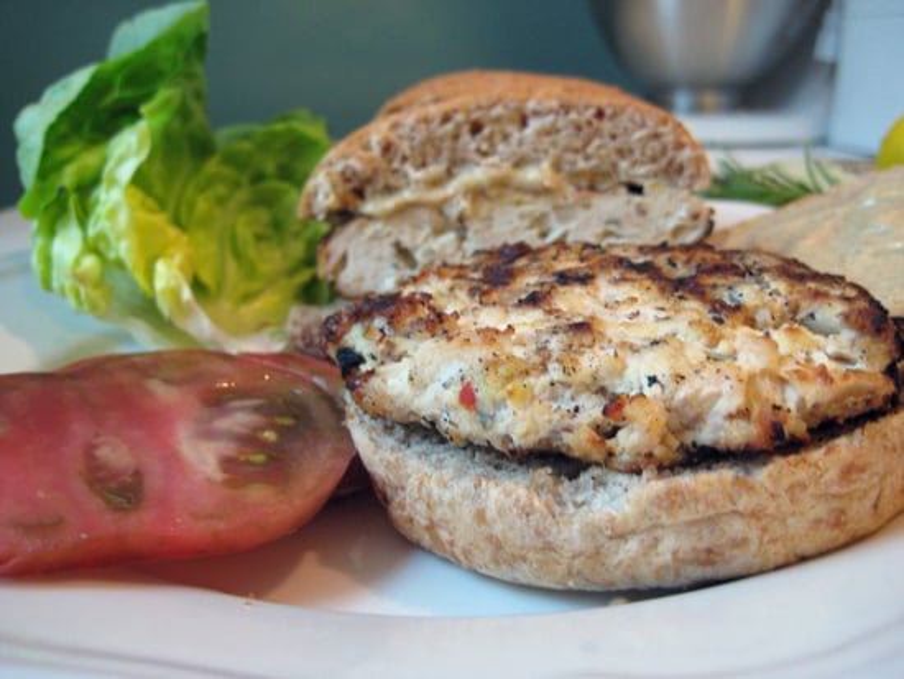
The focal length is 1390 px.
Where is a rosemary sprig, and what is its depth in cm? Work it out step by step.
Position in the image: (770, 181)
Edges: (704, 193), (839, 178)
Apparent size = sqrt((839 - 704)**2 + (193 - 178)**2) = 136 px
Actual size ~ 4.3 cm
Depth = focal length * actual size / apparent size = 1390 * 4.3 / 136 = 43.9 cm
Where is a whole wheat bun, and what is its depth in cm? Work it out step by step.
Position in the image: (500, 176)
Edges: (299, 203), (704, 153)
Apparent size = sqrt((704 - 299)**2 + (203 - 153)**2) = 408 px
Actual size ~ 10.8 cm
Depth = focal length * actual size / apparent size = 1390 * 10.8 / 408 = 36.8 cm
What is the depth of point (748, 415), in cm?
25.6
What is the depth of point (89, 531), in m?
0.259
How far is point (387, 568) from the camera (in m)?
0.282
